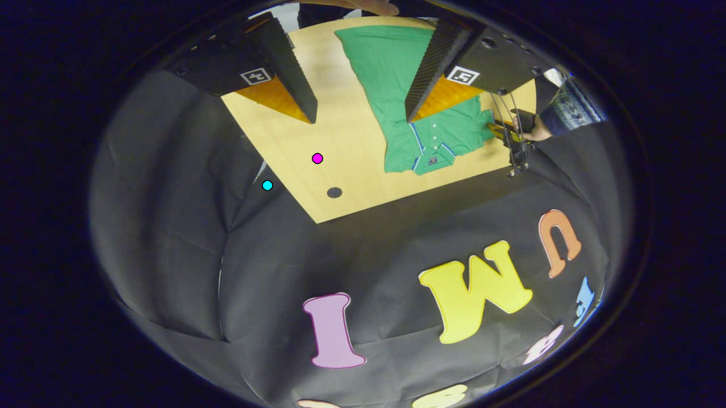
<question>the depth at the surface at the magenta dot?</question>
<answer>about 0.518 meters</answer>
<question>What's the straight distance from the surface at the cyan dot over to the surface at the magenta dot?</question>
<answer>about 0.463 meters</answer>
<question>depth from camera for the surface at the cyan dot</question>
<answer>about 0.822 meters</answer>
